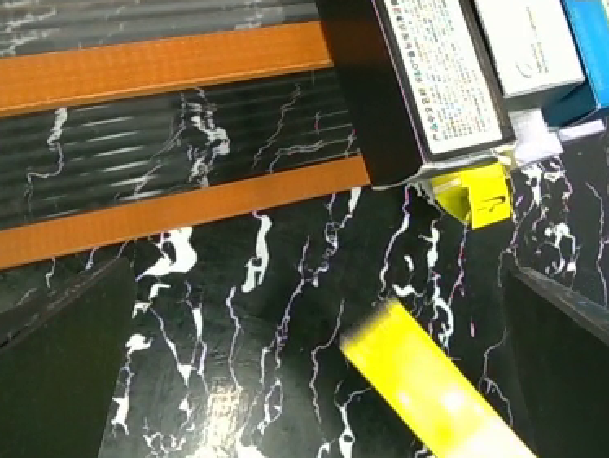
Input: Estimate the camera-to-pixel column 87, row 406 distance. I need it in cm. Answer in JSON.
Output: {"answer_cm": 12.3}
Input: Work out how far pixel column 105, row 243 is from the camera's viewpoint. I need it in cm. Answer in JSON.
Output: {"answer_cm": 37.2}
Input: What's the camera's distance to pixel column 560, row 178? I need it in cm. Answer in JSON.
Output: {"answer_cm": 51.4}
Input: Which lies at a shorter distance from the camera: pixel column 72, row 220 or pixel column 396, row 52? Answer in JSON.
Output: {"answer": "pixel column 396, row 52"}
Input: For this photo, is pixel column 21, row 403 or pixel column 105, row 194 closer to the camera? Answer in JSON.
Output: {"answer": "pixel column 21, row 403"}
